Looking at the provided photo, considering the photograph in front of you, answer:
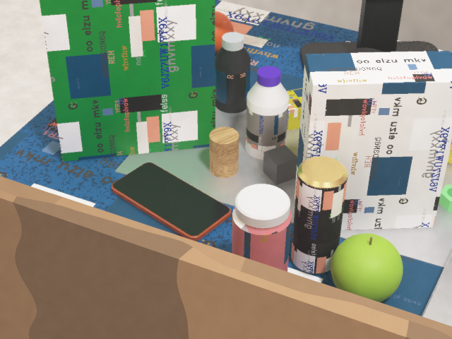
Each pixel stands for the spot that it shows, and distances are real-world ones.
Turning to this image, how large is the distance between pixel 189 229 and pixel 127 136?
0.588 ft

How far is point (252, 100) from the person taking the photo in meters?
1.072

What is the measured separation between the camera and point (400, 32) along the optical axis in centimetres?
155.1

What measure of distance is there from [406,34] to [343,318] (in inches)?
44.22

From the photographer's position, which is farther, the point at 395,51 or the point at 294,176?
the point at 395,51

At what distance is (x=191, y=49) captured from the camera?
40.89 inches

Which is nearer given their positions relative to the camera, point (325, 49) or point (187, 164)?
point (187, 164)

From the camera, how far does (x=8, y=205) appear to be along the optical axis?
59.3 cm

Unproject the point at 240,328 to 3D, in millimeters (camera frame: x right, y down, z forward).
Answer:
(10, 106, 559)

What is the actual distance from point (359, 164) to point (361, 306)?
44.6 centimetres

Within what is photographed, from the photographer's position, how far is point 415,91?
88.9 centimetres

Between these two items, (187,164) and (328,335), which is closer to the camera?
(328,335)

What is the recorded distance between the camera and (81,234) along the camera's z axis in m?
0.576

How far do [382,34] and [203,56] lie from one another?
33.7 centimetres

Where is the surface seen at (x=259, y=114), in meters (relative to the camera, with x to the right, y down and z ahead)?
(0.043, -0.071, 1.073)

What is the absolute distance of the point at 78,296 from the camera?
0.621 meters

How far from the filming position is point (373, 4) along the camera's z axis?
1.221m
